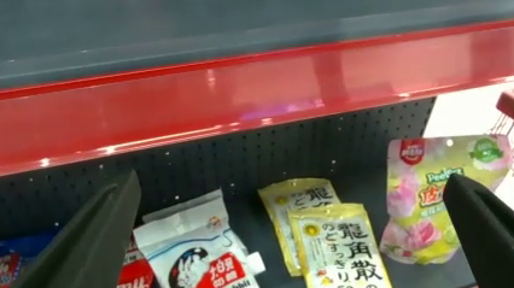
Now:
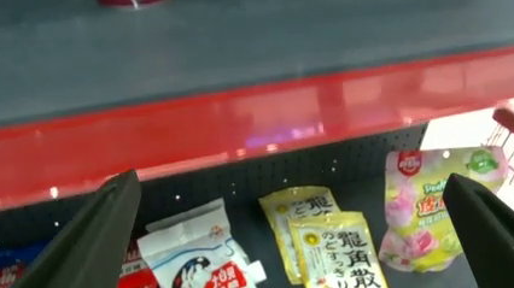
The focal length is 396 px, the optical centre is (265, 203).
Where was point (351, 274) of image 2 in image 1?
[352, 265]
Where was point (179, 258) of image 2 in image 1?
[176, 249]
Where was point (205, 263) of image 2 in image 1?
[203, 254]
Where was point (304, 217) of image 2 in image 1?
[304, 208]
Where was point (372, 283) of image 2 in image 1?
[373, 275]
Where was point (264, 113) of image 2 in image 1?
[260, 87]
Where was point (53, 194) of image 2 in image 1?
[44, 165]
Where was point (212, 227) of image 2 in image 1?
[210, 217]
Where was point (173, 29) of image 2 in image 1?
[168, 0]
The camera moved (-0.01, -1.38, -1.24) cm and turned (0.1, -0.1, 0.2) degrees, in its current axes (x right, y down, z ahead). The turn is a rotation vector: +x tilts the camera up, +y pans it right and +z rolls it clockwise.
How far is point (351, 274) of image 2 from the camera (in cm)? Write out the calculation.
Same point in image 1: (352, 265)
Lens distortion: small
Corrected for the turn = (352, 265) rotated by (-0.1, 0.1, -0.2) degrees = (353, 265)
Parallax in y = 265 - 274 = -9 px, too small to triangulate
Estimated depth: about 58.3 cm
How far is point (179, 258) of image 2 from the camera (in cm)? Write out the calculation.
Same point in image 1: (176, 249)
Lens distortion: small
Corrected for the turn = (176, 249) rotated by (-0.1, 0.1, -0.2) degrees = (177, 250)
Parallax in y = 250 - 258 = -8 px, too small to triangulate
Estimated depth: about 56.7 cm
